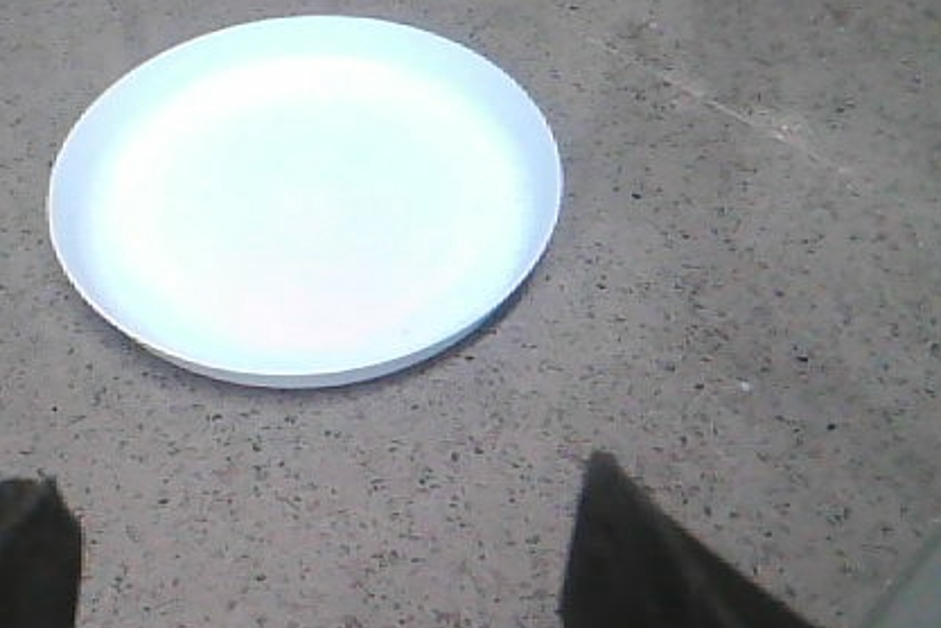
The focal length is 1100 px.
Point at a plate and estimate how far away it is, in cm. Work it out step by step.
Pixel: (298, 202)
Edge pixels: (50, 225), (562, 178)
Size in pixels = √((562 − 50)² + (225 − 178)²) = 514 px
Actual size ≈ 18.0 cm
Depth = focal length × actual size ÷ size in pixels = 1100 × 18.0 ÷ 514 = 38.5 cm
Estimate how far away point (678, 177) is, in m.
0.412
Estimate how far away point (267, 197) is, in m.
0.413
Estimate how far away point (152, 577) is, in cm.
32.0
